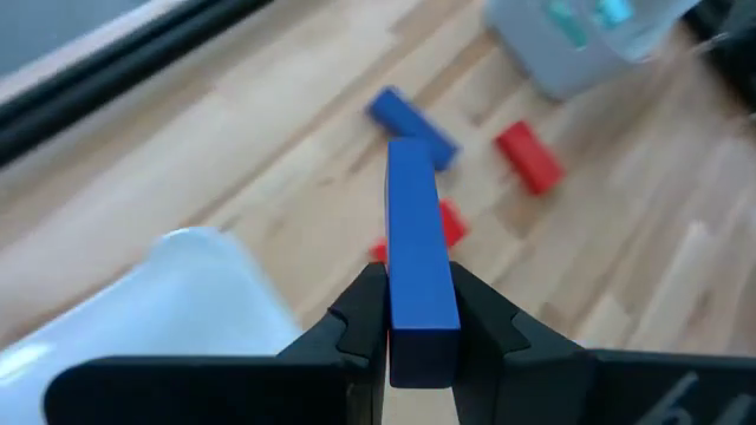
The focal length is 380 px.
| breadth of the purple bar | 1.4 cm. |
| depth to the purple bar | 9.9 cm. |
